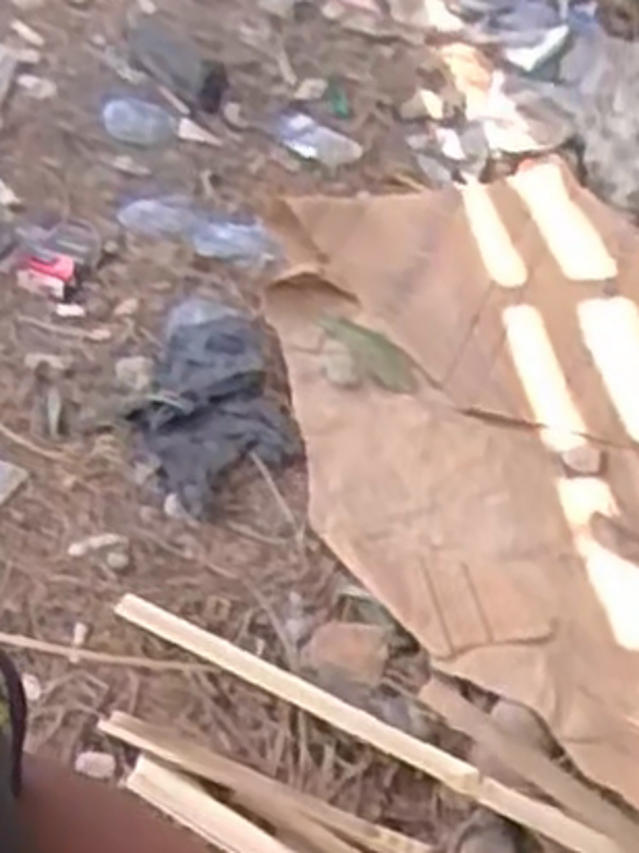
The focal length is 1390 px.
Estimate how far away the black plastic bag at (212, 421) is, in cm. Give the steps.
Endpoints: (193, 298), (275, 466)
Actual span ≈ 18.6 cm
Span in pixels = √((275 - 193)² + (466 - 298)²) = 187 px
Distance from the camera = focal length × actual span / span in pixels = 1390 × 18.6 / 187 = 138.3 cm
